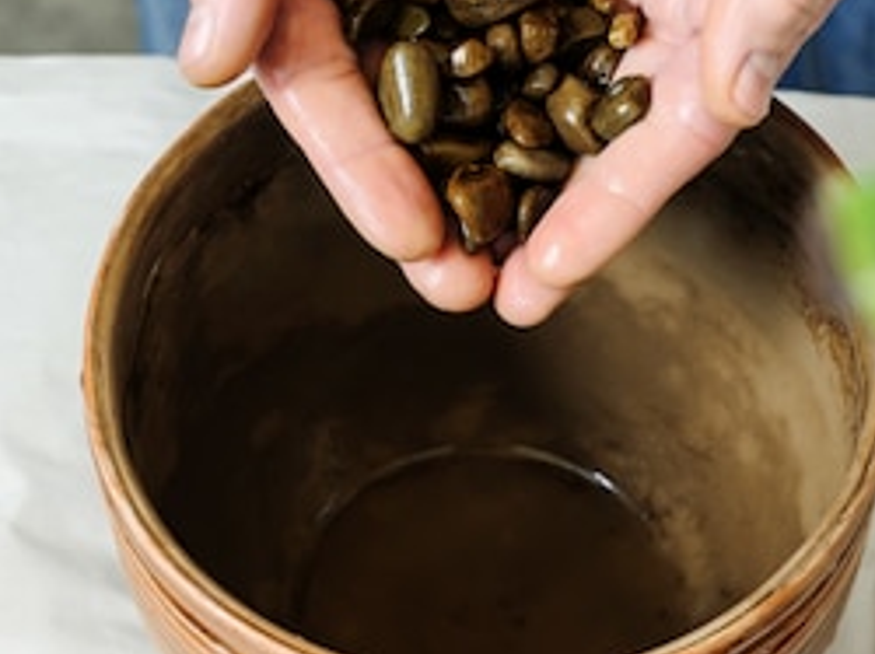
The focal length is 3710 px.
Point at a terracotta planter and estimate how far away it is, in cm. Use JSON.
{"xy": [484, 487], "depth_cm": 103.2}
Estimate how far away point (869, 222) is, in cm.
53.9
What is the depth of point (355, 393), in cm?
102.0
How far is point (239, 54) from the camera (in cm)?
89.6
